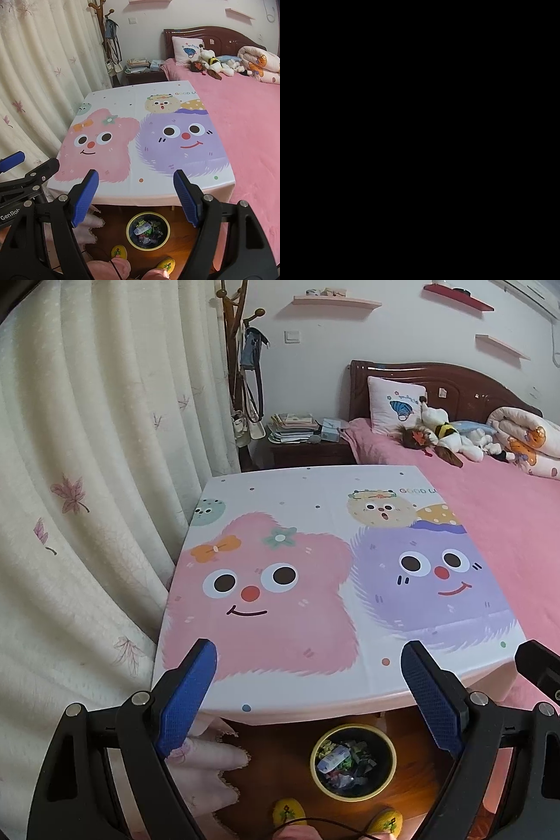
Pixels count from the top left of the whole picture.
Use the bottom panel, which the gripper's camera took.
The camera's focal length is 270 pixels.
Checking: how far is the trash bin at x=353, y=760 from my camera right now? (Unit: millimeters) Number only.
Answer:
612
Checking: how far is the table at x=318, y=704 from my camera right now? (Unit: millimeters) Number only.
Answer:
322
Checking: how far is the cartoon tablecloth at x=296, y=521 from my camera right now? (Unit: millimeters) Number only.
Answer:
593
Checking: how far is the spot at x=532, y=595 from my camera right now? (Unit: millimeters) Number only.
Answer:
515
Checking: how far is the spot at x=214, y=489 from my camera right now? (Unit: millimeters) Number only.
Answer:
736
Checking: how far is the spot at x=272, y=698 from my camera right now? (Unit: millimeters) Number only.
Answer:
334
